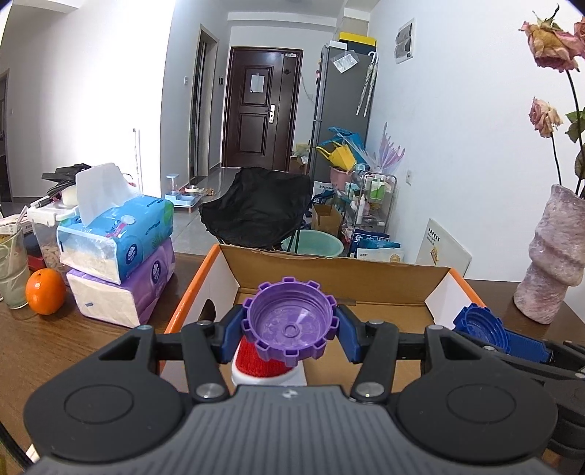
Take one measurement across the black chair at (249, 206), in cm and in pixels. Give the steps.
Real span: about 51.7 cm
Edges: (211, 200), (303, 215)
Span in the image = sqrt((303 - 211)^2 + (215 - 200)^2) = 93 px
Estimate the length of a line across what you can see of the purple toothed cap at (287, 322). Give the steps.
Real span: about 4.7 cm
Edges: (243, 333), (335, 311)
Span in the image = sqrt((335 - 243)^2 + (333 - 311)^2) = 95 px
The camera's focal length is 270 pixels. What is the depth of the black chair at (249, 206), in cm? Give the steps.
Distance = focal length * real span / span in the image = 270 * 51.7 / 93 = 150.1 cm
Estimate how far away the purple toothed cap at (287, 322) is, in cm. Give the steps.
Distance = focal length * real span / span in the image = 270 * 4.7 / 95 = 13.4 cm
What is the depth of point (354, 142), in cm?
225.6
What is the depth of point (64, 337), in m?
0.228
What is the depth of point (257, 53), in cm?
360.6
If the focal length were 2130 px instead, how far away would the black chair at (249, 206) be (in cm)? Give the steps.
Distance = focal length * real span / span in the image = 2130 * 51.7 / 93 = 1184.1 cm
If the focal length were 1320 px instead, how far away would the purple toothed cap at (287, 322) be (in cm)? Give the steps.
Distance = focal length * real span / span in the image = 1320 * 4.7 / 95 = 65.3 cm
